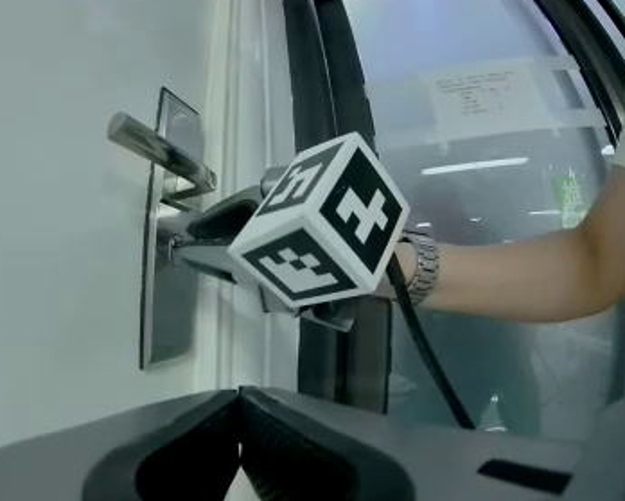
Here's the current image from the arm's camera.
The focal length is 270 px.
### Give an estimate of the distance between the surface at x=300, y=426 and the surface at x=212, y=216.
0.221 meters

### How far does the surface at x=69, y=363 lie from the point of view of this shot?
0.148 meters

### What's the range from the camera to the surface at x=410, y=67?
0.736 meters

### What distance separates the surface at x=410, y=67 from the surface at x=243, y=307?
0.826 meters

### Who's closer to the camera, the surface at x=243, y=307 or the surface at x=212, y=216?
The surface at x=212, y=216

